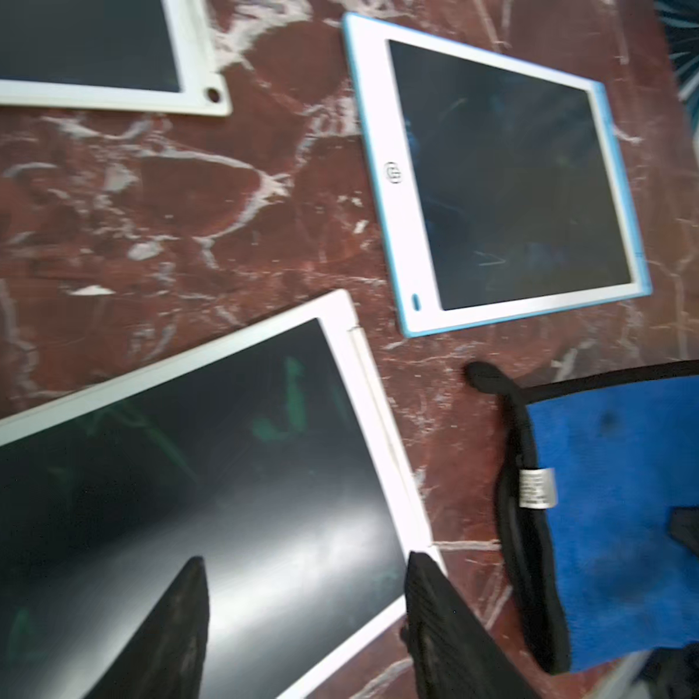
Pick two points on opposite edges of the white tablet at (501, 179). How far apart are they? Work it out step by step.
True size ~ 19.0 cm
Edges: (476, 48), (527, 315)
Size in pixels = sqrt((527 - 476)**2 + (315 - 48)**2) = 272 px
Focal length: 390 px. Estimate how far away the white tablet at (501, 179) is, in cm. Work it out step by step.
Distance = focal length * true size / size in pixels = 390 * 19.0 / 272 = 27.2 cm
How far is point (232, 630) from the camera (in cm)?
16.7
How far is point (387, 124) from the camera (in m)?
0.242
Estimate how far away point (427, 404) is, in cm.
23.1
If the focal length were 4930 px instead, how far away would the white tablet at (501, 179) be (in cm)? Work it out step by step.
Distance = focal length * true size / size in pixels = 4930 * 19.0 / 272 = 344.4 cm
